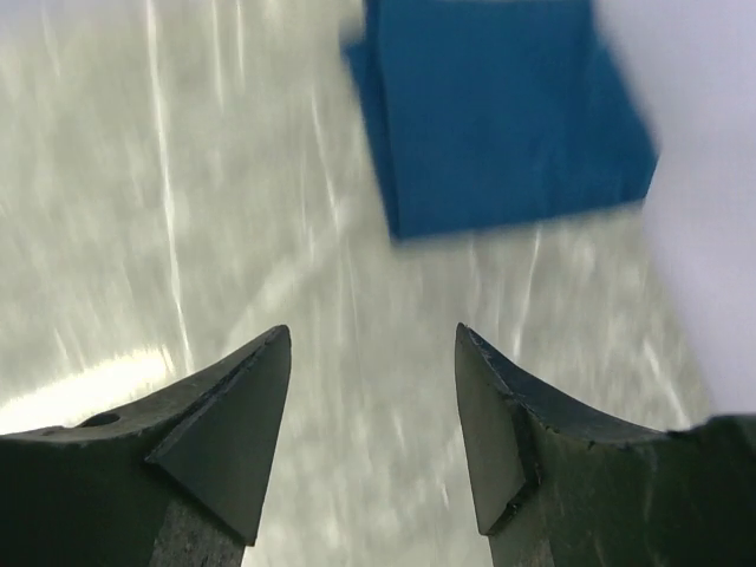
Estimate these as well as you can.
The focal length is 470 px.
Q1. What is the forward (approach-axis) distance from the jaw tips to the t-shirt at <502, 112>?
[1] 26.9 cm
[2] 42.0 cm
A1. [1] 26.9 cm

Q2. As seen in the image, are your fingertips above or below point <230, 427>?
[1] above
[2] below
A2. [1] above

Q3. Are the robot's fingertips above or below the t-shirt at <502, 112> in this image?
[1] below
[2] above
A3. [1] below

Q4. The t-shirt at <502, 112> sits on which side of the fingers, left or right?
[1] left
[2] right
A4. [2] right

